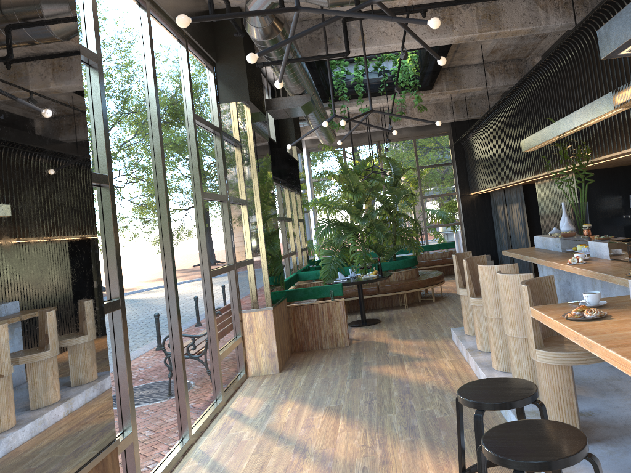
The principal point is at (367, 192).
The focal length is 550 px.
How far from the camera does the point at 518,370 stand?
4207 mm

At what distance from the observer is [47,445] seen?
6.74 feet

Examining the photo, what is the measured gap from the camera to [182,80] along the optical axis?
218 inches

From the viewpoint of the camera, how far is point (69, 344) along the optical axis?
2.28 meters

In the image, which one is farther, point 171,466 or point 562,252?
point 562,252

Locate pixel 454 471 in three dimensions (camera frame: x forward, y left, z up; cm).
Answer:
(348, -56, -178)

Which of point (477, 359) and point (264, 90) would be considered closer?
point (477, 359)

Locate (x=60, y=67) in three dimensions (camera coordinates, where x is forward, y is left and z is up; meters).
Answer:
(2.46, 1.38, 0.56)

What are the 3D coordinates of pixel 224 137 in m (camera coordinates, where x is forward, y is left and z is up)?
(6.60, 1.73, 0.67)

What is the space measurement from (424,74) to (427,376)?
5497 millimetres

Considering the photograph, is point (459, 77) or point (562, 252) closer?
point (562, 252)

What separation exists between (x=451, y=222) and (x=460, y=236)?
0.46 metres

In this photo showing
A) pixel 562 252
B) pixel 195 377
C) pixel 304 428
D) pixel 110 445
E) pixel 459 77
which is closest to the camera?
pixel 110 445

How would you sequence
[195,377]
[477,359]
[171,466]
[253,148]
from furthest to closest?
[253,148], [477,359], [195,377], [171,466]

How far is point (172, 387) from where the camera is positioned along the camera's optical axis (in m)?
4.37

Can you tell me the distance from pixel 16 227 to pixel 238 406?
389 centimetres

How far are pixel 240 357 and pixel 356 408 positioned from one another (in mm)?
2036

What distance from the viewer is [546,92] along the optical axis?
305 inches

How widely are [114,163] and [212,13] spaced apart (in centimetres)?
144

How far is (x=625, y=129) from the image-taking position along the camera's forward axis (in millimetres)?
5582

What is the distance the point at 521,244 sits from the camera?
38.7 feet

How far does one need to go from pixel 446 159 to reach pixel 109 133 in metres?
11.7

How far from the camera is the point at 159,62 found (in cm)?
496
